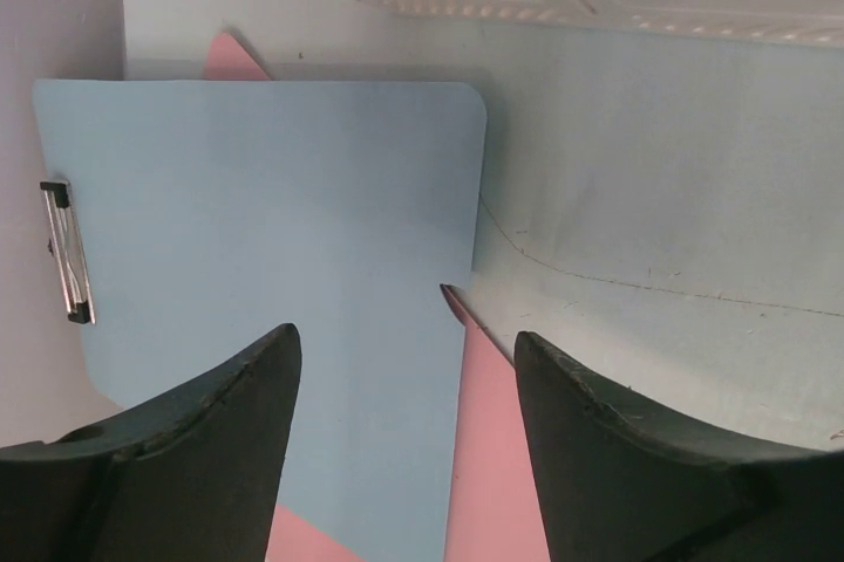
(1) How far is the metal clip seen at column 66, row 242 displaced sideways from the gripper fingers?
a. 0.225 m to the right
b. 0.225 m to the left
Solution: b. 0.225 m to the left
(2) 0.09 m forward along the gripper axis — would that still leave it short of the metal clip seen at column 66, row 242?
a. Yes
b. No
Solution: a. Yes
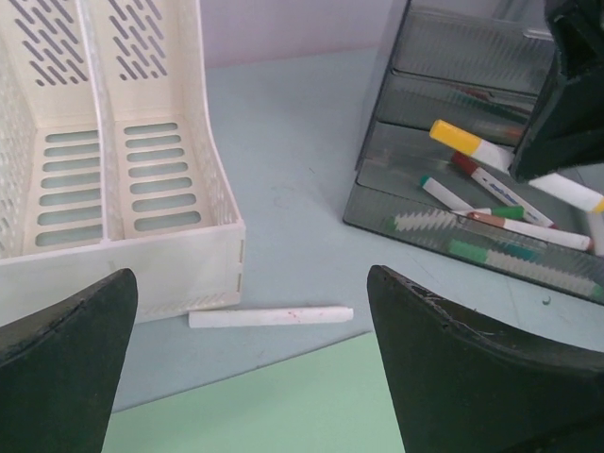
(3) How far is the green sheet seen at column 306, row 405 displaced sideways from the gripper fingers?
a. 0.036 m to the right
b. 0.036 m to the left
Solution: a. 0.036 m to the right
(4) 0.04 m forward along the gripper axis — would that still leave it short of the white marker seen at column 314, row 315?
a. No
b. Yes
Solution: b. Yes
